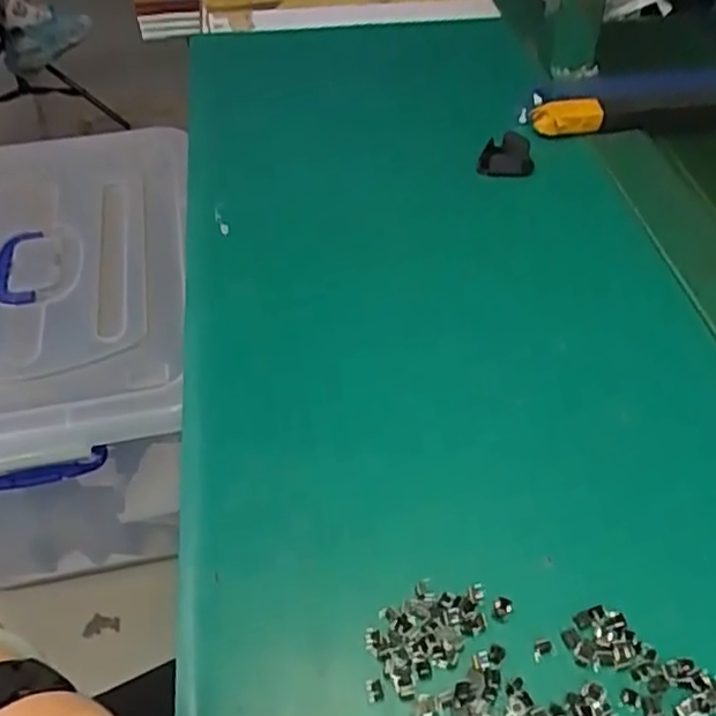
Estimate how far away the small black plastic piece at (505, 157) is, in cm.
53.9
